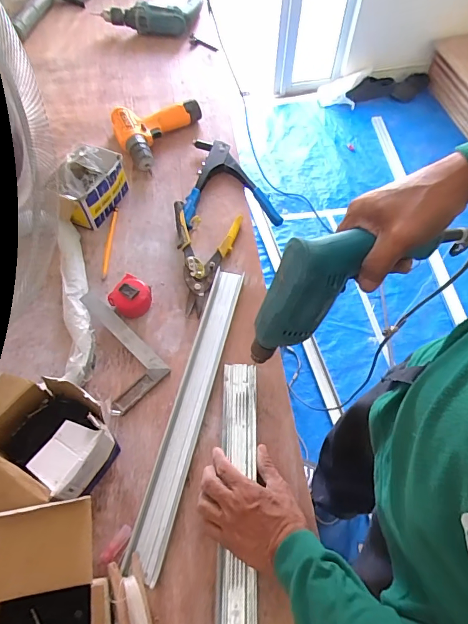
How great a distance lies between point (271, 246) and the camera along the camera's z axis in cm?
163.5

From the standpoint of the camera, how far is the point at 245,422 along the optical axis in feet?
1.95

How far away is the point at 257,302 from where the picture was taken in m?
0.71

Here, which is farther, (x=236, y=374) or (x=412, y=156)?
(x=412, y=156)

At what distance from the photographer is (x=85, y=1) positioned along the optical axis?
1175mm

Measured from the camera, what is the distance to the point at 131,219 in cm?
79.8

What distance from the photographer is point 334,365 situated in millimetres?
1391

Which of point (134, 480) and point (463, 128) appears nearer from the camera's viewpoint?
point (134, 480)

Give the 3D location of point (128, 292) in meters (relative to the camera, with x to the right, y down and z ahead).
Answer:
(-0.174, -0.032, 0.665)

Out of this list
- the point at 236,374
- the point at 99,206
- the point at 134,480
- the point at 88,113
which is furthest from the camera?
the point at 88,113

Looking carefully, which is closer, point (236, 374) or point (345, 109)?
point (236, 374)

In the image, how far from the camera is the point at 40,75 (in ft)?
3.42

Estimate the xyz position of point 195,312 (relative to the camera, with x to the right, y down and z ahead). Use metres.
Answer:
(-0.068, 0.002, 0.695)

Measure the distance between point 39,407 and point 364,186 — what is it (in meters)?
1.68

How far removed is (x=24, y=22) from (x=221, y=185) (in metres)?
0.77

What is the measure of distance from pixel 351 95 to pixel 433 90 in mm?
420

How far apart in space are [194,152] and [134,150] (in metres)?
0.13

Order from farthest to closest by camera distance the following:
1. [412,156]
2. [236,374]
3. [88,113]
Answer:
[412,156] → [88,113] → [236,374]

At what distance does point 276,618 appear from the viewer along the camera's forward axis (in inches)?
19.17

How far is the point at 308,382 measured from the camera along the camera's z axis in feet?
4.43

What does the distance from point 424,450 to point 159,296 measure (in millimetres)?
510

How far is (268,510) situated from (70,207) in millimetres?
606

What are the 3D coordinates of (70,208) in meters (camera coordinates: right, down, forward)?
(-0.300, -0.190, 0.736)
